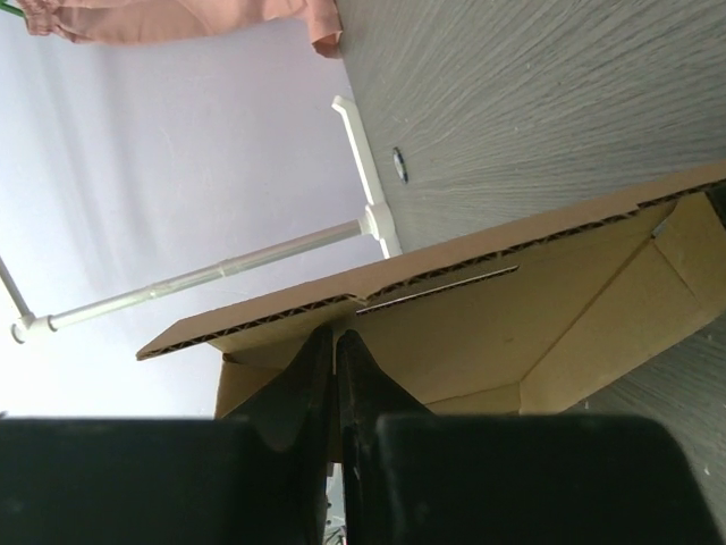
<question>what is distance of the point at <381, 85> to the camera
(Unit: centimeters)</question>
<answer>48.3 cm</answer>
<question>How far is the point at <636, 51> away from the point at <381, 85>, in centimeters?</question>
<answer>37.6 cm</answer>
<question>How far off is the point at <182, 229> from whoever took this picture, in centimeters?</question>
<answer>79.1 cm</answer>
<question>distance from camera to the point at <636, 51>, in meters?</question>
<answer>0.132 m</answer>
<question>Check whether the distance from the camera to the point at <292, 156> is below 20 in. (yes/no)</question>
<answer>no</answer>
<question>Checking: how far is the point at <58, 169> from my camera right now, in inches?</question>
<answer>29.9 in</answer>
